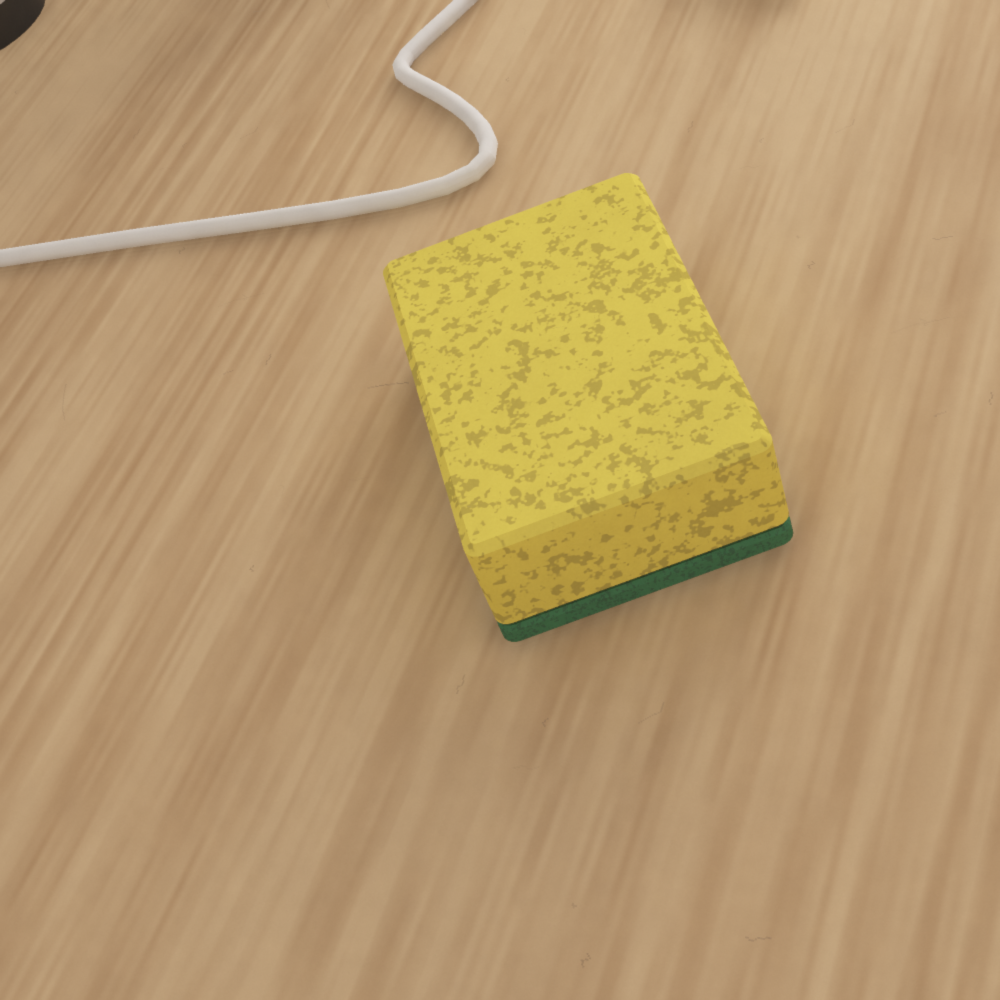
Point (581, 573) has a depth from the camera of 37 cm.
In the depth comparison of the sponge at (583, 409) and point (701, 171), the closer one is the sponge at (583, 409).
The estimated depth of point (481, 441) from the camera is 38 cm.
